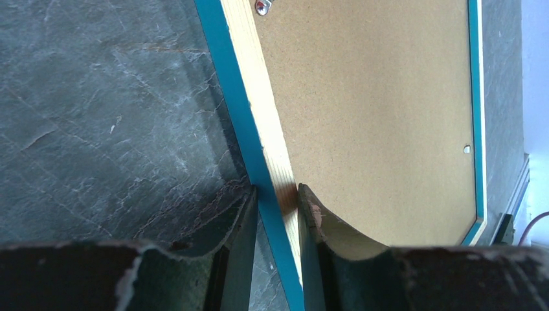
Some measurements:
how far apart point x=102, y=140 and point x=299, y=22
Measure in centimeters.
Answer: roughly 11.3 cm
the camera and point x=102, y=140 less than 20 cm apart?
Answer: Yes
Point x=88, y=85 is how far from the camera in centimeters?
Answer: The camera is 10.2 cm from point x=88, y=85.
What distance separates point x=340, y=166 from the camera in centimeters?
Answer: About 18.4 cm.
